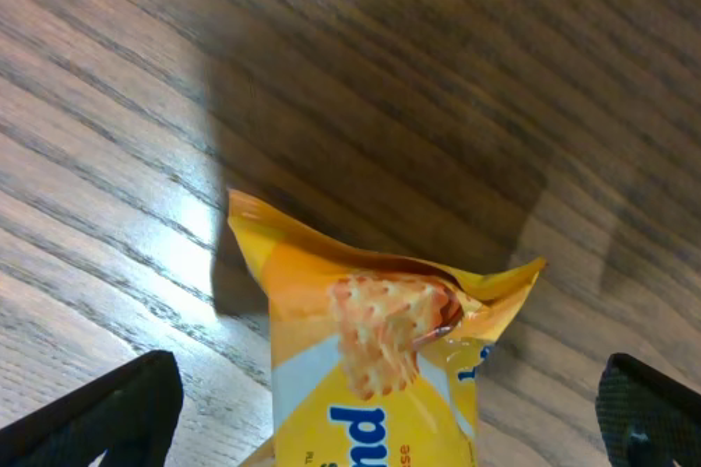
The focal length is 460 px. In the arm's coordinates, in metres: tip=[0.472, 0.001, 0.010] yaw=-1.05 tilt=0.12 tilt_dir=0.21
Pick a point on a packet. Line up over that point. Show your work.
Packet: pixel (390, 322)
Where the gripper would land: (382, 376)
Error right in the picture ~ 0.001 m
Error up in the picture ~ 0.019 m
Picture right, in the arm's axes = (cos(yaw), sin(yaw)) = (cos(-1.05), sin(-1.05)) = (0.498, -0.867)
Picture up, in the arm's axes = (-sin(yaw), cos(yaw)) = (0.867, 0.498)
Move = error right * picture right + error up * picture up = 0.001 * (0.498, -0.867) + 0.019 * (0.867, 0.498) = (0.017, 0.009) m
Target = tip + move = (0.472, 0.001) + (0.017, 0.009) = (0.489, 0.010) m
Distance to move = sqrt(0.017**2 + 0.009**2) = 0.019 m
Lined up before moving (within 0.02 m)? 0.019 < 0.02, so yes
